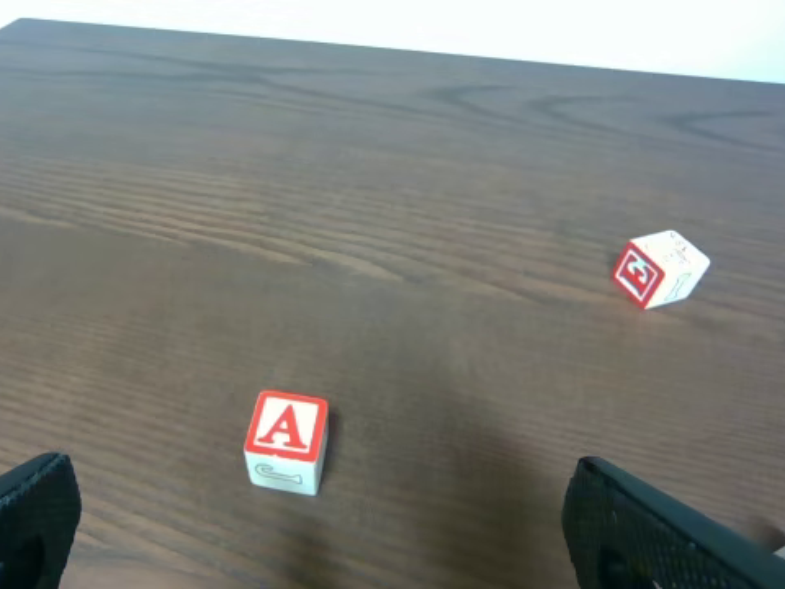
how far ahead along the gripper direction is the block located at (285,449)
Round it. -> Along where the gripper points, the separation between its tips and the block located at (285,449) is 9 cm.
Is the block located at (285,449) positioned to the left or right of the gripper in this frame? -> The block located at (285,449) is positioned to the gripper's left.
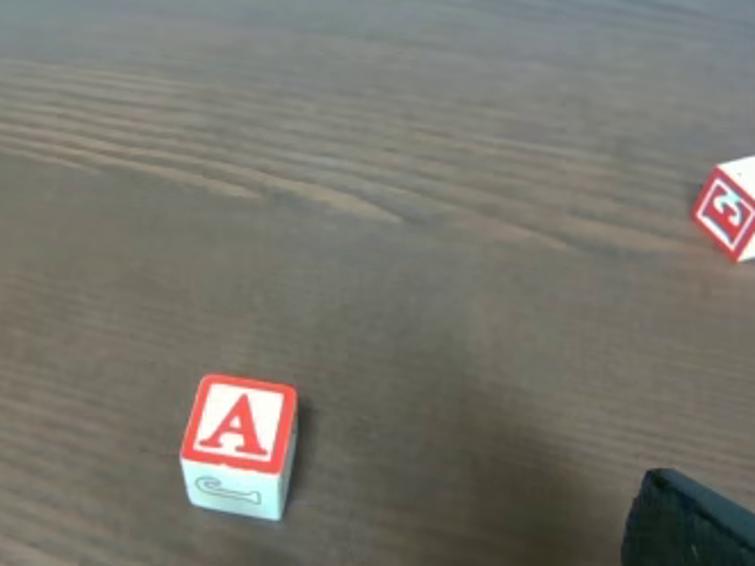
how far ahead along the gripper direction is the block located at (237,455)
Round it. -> Along where the gripper points, the separation between its tips and the block located at (237,455) is 9 cm.
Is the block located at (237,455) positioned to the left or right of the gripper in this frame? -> The block located at (237,455) is positioned to the gripper's left.
